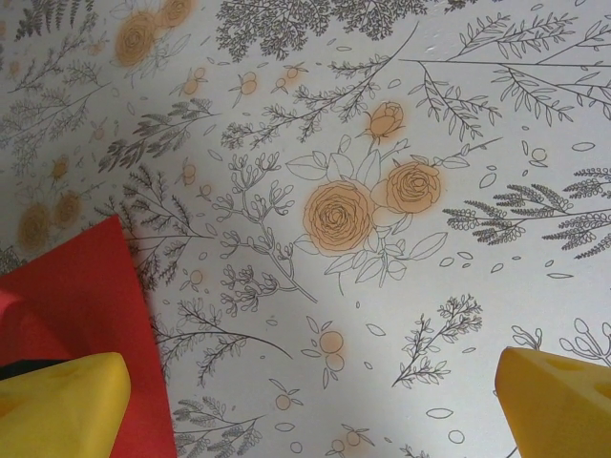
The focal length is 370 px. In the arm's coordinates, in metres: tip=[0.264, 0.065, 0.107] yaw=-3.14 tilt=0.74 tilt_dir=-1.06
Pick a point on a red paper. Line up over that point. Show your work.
Red paper: at (73, 304)
Where the gripper would land: (392, 335)
Error right in the picture: about -0.227 m
Error up in the picture: about 0.016 m
Picture right, in the arm's axes = (cos(yaw), sin(yaw)) = (cos(-3.14), sin(-3.14)) = (-1.000, -0.002)
Picture up, in the arm's axes = (-sin(yaw), cos(yaw)) = (0.002, -1.000)
Move = error right * picture right + error up * picture up = -0.227 * (-1.000, -0.002) + 0.016 * (0.002, -1.000) = (0.227, -0.016) m
Goal = tip + move = (0.264, 0.065) + (0.227, -0.016) = (0.491, 0.049) m
Distance to move = sqrt(0.227^2 + (-0.016)^2) = 0.228 m
Lined up before moving (within 0.02 m)? 0.228 >= 0.02, so no
